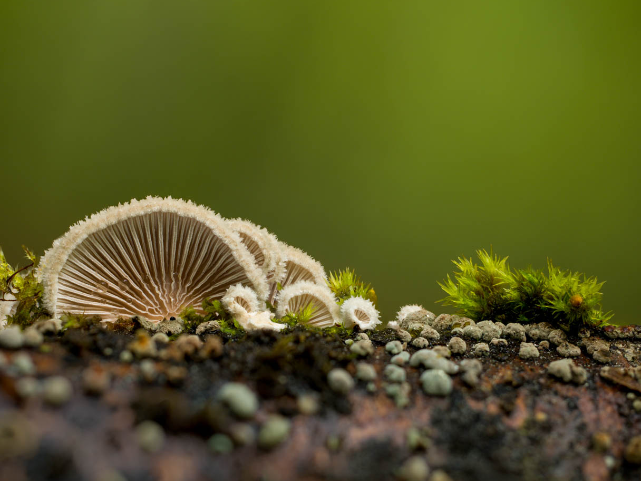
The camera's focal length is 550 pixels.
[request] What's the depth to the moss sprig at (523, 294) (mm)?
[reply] ~55 millimetres
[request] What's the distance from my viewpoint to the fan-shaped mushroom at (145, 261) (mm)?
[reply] ~52 millimetres
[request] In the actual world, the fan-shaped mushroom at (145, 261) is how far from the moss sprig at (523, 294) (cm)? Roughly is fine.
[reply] ~4 centimetres
